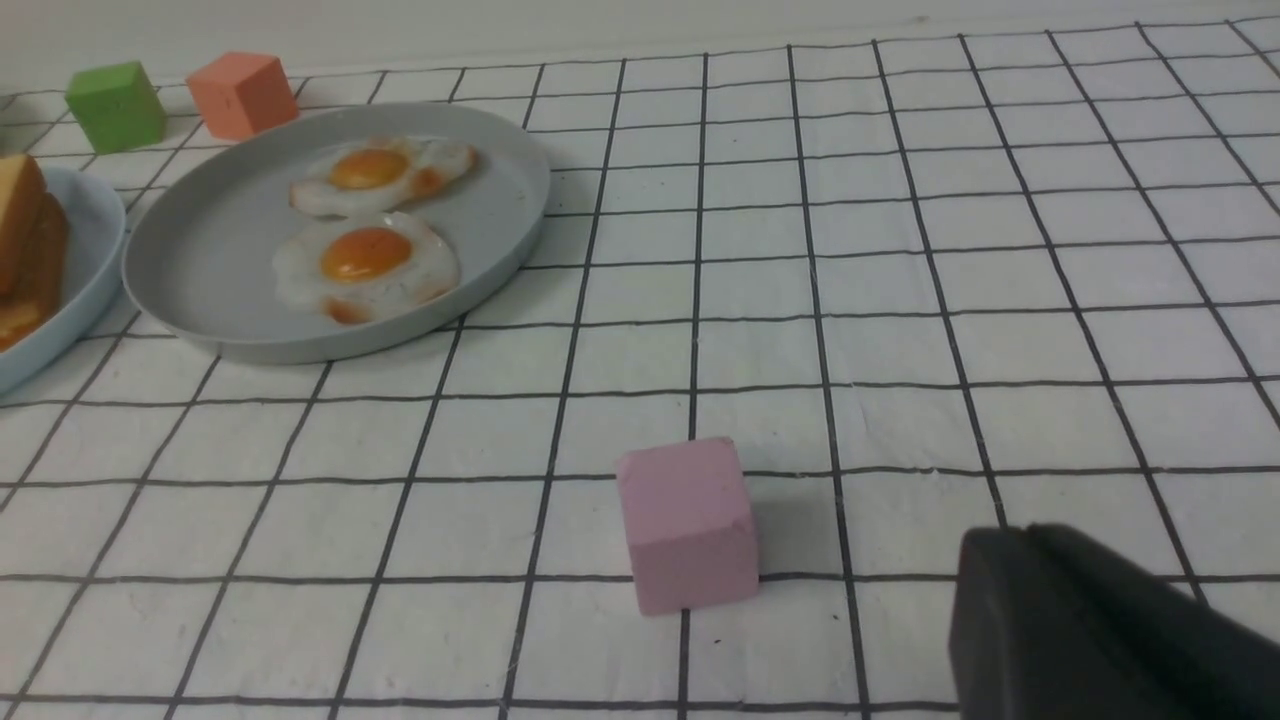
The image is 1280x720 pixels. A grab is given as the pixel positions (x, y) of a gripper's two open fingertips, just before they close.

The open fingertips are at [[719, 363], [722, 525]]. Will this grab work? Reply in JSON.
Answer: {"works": false, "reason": "finger_hits_object"}

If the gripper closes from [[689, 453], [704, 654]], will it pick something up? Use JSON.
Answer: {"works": true}

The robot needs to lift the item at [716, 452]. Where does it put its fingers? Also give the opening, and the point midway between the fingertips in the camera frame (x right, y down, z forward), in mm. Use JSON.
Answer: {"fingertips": [[592, 562], [783, 528]], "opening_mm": 58, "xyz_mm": [9, 51, 271]}

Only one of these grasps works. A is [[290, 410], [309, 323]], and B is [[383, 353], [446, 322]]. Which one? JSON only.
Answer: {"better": "A", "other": "too_narrow"}

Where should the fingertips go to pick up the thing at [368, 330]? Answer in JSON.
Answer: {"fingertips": [[360, 398], [386, 307]]}

